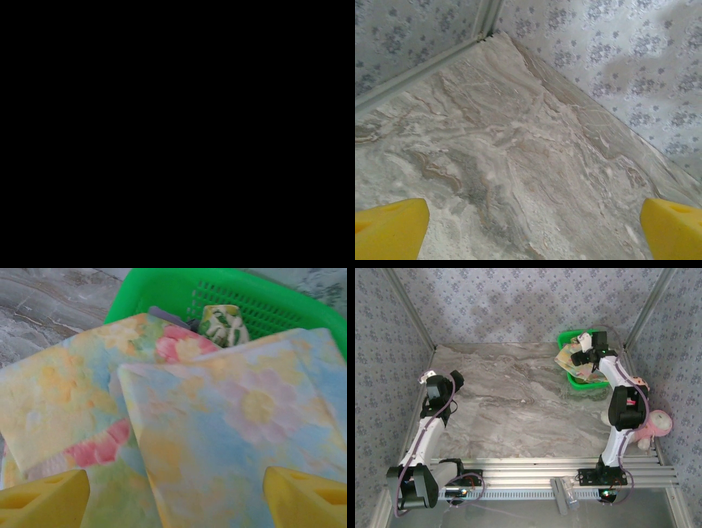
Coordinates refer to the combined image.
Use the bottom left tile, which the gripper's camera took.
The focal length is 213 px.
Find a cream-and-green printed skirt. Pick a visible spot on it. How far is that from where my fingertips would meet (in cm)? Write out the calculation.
Where the fingertips would meet: pixel (176, 478), depth: about 9.3 cm
Cream-and-green printed skirt: pixel (222, 325), depth: about 20.7 cm
Forward = object depth - fingertip depth = 20.7 - 9.3 = 11.4 cm
Right of the fingertips: about 4.6 cm
Down from the fingertips: about -10.7 cm
Straight-line distance = sqrt(forward^2 + right^2 + down^2) = sqrt(11.4^2 + 4.6^2 + (-10.7)^2) = 16.3 cm
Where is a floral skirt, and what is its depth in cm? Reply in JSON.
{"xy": [244, 420], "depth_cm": 12.8}
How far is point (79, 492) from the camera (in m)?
0.09
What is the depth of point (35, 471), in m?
0.12
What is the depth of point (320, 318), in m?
0.23
